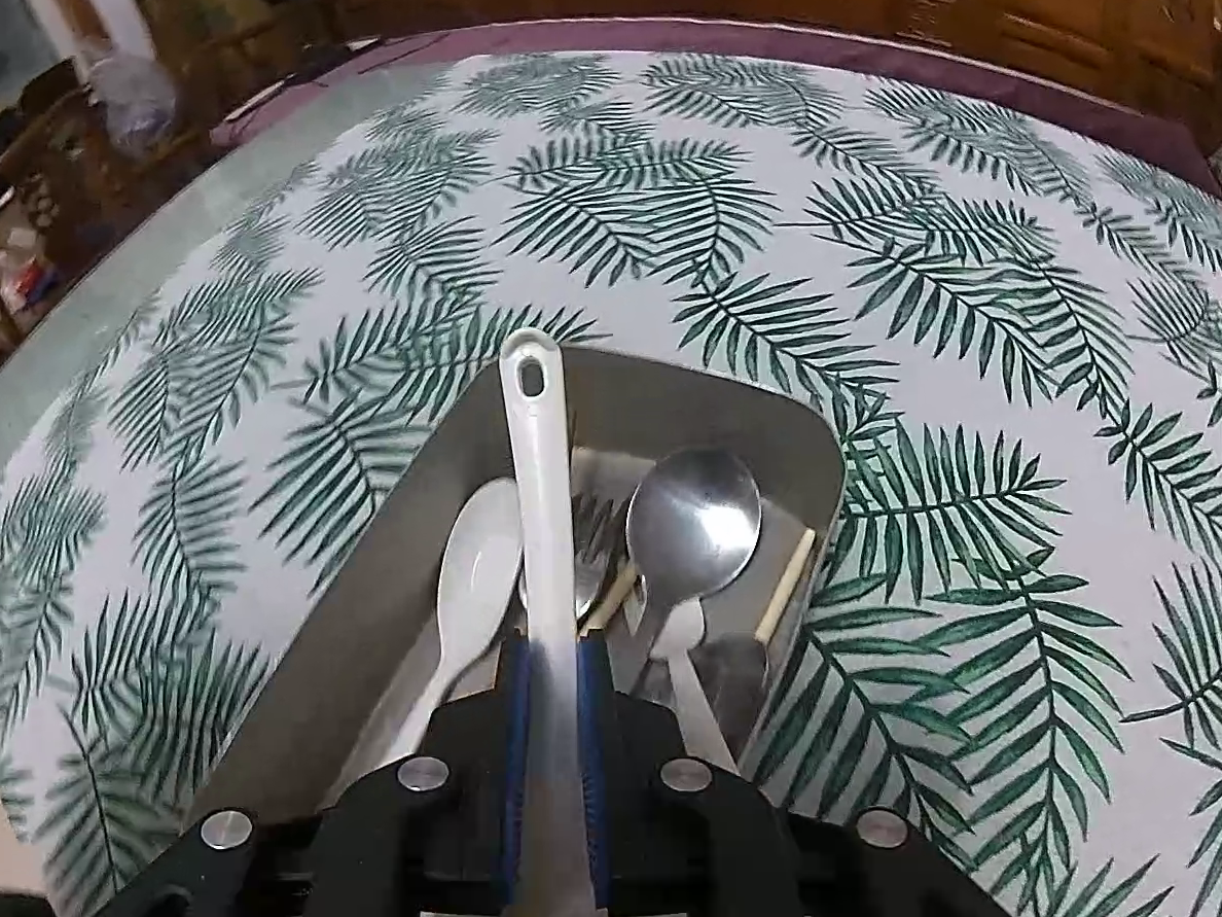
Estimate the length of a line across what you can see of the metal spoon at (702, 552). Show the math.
True size ~ 4.0 cm
Opposite edges: (632, 559), (754, 548)
Apparent size = sqrt((754 - 632)**2 + (559 - 548)**2) = 122 px
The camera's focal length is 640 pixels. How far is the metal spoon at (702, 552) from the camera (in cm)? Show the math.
Depth = focal length * true size / apparent size = 640 * 4.0 / 122 = 21.0 cm
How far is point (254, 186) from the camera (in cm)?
55.7
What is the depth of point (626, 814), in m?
0.076
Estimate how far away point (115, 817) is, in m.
0.198
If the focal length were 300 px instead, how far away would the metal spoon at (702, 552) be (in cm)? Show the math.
Depth = focal length * true size / apparent size = 300 * 4.0 / 122 = 9.8 cm
